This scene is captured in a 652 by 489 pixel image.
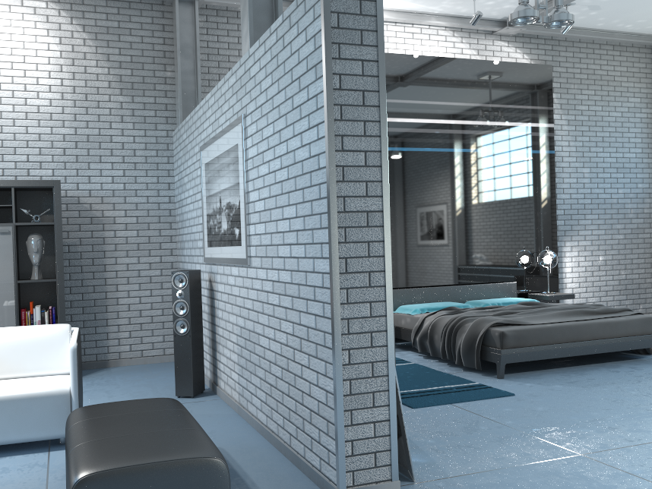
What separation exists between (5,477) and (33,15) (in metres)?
4.97

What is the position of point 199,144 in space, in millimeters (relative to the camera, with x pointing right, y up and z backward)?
(-1126, 888, -5975)

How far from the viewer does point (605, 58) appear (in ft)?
31.4

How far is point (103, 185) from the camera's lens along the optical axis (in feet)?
23.1

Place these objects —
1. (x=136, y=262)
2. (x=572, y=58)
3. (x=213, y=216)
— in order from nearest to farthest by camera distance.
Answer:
(x=213, y=216)
(x=136, y=262)
(x=572, y=58)

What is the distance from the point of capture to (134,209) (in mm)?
7167

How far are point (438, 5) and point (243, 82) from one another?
171 inches

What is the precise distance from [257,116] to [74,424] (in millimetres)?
2100

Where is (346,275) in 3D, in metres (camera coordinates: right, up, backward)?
(0.10, -0.14, -3.17)

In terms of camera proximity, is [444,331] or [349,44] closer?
[349,44]

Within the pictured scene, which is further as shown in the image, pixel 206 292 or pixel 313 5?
pixel 206 292

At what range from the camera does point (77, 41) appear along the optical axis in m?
6.98

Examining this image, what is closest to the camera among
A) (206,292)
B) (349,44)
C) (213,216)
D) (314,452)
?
(349,44)

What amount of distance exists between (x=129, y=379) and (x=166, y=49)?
11.6 ft

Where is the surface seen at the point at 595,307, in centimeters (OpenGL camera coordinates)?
(277, -65, -701)

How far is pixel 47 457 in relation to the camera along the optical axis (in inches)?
157

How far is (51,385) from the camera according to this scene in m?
4.24

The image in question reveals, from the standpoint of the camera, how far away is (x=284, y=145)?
148 inches

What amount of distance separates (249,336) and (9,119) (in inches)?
154

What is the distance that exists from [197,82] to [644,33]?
6338 mm

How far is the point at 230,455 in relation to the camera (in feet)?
12.9

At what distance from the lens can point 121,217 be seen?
23.4 ft

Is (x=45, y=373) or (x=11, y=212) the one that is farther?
(x=11, y=212)
